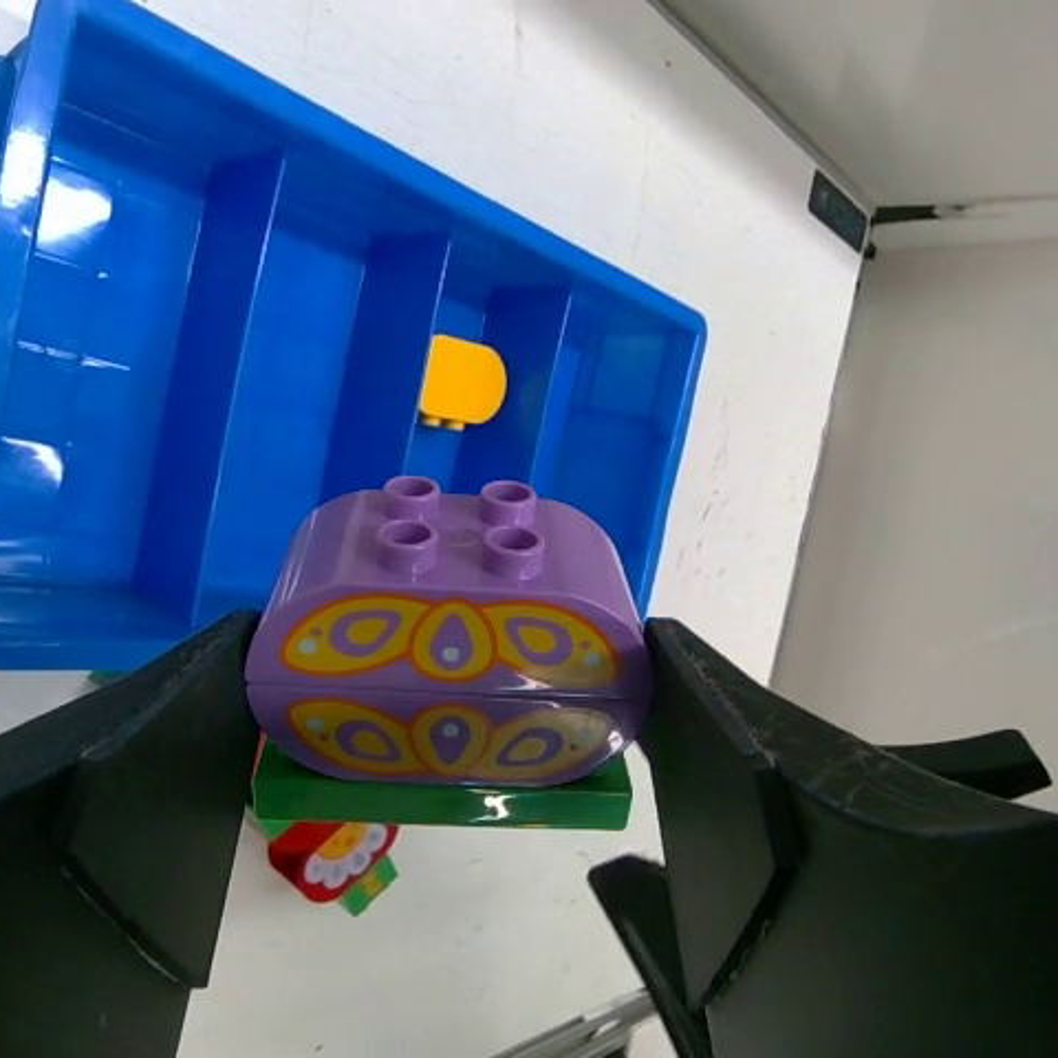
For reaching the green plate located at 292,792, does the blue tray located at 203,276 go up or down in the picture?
down
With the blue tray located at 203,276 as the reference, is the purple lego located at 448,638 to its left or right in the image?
right
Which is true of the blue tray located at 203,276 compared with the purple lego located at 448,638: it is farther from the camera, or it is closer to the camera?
farther
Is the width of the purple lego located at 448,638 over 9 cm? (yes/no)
no
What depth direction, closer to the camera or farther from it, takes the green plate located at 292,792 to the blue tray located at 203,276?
farther
